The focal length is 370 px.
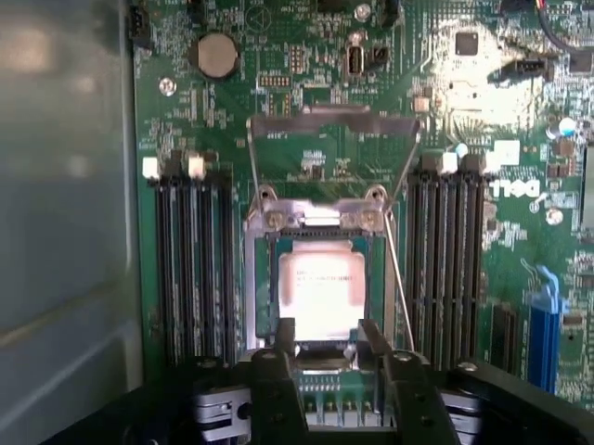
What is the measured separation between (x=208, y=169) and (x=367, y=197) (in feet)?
0.261

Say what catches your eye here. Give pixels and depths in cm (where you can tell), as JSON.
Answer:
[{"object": "thin wire locking lever", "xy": [401, 288]}, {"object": "green circuit board", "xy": [324, 166], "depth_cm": 18.1}]

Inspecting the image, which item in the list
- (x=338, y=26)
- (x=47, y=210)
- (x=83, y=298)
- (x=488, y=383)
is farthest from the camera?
(x=338, y=26)

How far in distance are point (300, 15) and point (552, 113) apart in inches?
5.30

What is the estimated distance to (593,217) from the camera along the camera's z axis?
0.183m

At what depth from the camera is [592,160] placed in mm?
181

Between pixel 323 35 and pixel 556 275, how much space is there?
0.171m

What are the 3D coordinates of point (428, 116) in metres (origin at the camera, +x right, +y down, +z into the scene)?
(0.065, -0.055, 0.180)

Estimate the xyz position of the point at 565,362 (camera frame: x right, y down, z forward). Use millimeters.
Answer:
(144, 73, 193)

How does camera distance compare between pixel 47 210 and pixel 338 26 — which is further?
pixel 338 26

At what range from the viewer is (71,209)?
129mm

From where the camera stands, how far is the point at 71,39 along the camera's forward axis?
0.127m

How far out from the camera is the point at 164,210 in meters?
0.176

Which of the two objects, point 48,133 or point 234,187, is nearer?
point 48,133

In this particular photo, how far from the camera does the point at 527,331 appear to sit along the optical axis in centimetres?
19.1

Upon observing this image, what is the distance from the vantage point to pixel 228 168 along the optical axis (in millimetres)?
180

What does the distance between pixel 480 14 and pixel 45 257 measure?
213 millimetres

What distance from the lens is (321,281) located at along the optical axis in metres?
0.178
